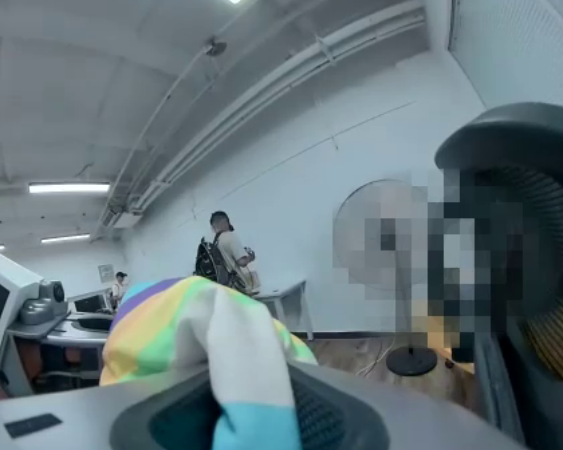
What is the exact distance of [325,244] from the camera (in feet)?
7.00

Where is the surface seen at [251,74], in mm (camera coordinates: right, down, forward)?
(-335, -1939, 2322)

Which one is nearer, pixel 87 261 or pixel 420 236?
pixel 420 236

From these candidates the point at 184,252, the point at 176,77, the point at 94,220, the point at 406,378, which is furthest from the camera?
the point at 94,220

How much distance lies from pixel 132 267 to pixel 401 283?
6.62 metres

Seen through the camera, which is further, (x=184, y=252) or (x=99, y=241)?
(x=99, y=241)

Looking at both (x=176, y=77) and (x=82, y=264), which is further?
(x=82, y=264)

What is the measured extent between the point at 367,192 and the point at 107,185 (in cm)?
341.2

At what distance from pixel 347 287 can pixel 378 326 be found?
1.689 feet

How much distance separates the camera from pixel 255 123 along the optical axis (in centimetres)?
257.7

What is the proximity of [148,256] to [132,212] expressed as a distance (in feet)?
4.21

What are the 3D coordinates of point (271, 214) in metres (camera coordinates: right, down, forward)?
(-0.120, -0.123, 2.467)

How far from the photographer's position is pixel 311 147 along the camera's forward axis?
7.198 feet

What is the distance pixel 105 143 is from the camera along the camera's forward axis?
2.50m

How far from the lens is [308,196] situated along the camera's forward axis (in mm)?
2225

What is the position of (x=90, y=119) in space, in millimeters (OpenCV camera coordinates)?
(-2589, -1610, 2015)

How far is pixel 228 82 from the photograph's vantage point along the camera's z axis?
2.44 m

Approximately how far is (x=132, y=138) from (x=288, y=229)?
2923mm

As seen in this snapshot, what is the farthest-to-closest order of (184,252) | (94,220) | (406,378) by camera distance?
(94,220) > (184,252) > (406,378)

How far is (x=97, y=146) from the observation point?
2.45 m

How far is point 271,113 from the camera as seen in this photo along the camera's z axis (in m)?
2.44

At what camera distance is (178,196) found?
11.447 feet

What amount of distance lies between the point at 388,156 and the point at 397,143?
0.470 ft
